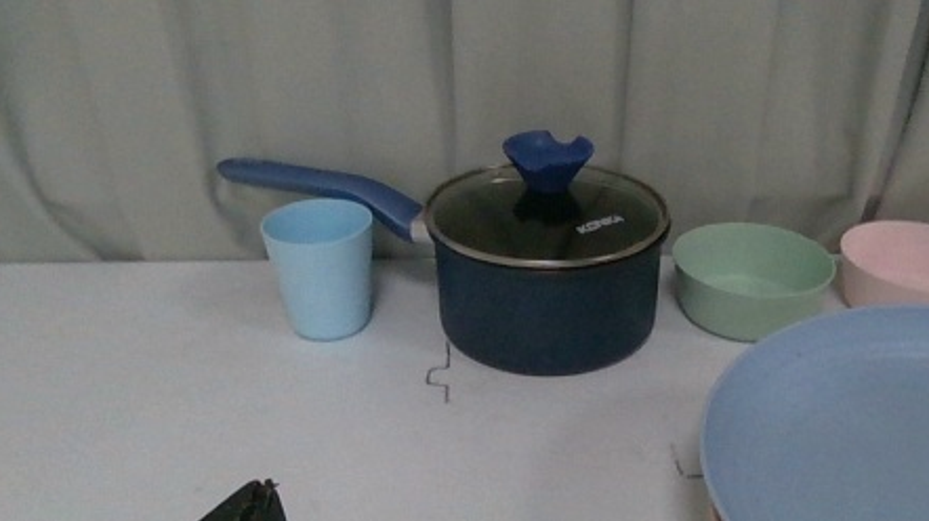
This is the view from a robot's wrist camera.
With respect to the gripper, is the blue plate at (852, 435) located on the left or on the right?
right
find the forward offset of the blue plate from the fingertips along the gripper's axis
Report lengths in centimeters. No need to be exact. Write numbers in words.
twenty-eight centimetres
